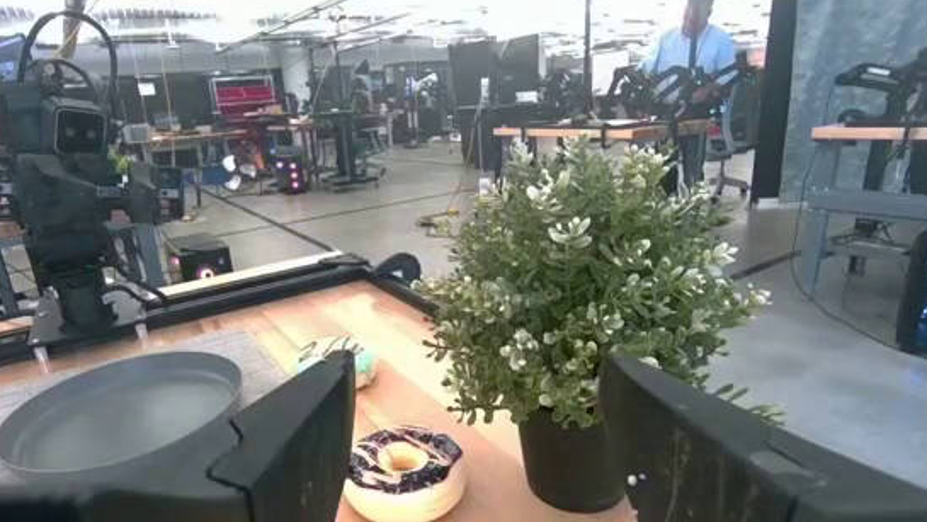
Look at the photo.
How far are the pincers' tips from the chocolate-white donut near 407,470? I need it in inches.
Estimated at 10.5 inches.
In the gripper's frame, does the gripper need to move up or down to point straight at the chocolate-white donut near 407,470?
Move the gripper down.
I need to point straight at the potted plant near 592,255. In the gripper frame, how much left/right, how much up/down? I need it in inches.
Shift 2.9 inches to the right and 0.8 inches down.
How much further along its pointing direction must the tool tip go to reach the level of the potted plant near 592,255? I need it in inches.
Estimated 6.3 inches.
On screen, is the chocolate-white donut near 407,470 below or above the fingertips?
The chocolate-white donut near 407,470 appears below the fingertips in the camera image.
